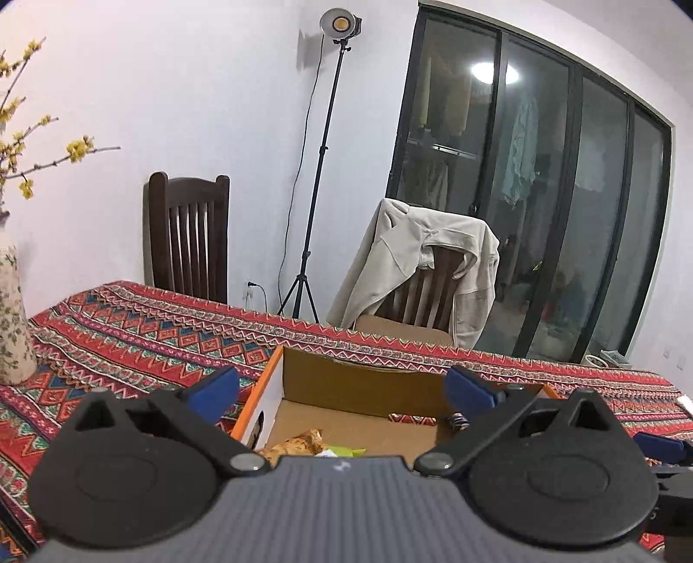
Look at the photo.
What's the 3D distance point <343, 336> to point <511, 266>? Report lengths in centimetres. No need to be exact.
192
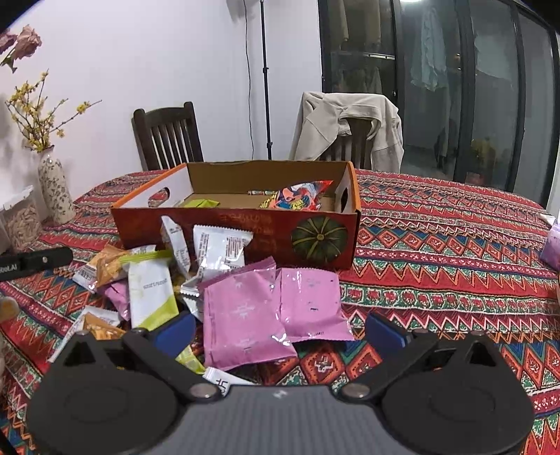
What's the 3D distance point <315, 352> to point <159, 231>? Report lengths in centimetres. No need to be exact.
24
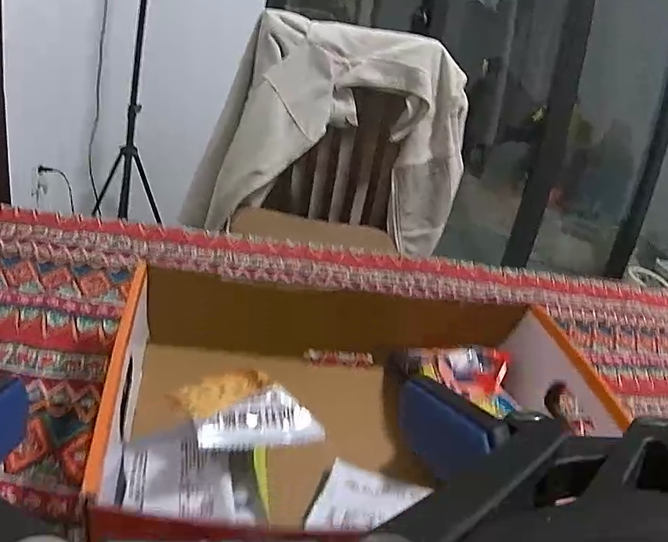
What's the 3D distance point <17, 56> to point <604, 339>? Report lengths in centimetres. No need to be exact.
119
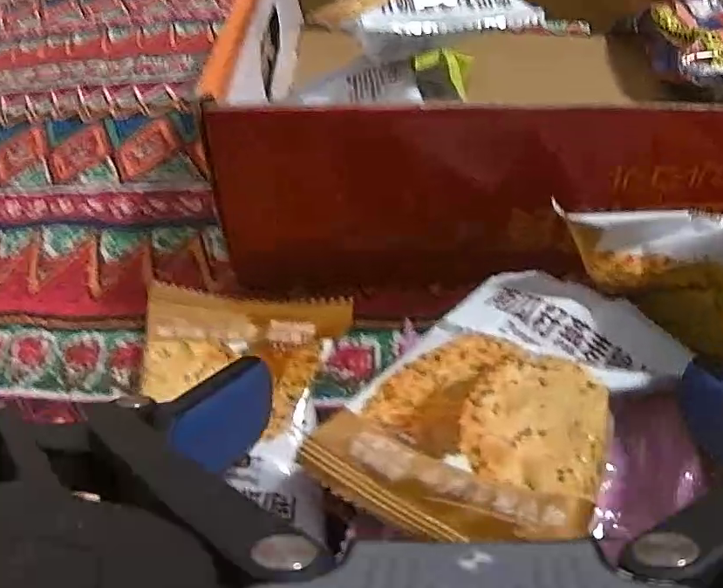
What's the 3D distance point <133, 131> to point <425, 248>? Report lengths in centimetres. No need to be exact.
17
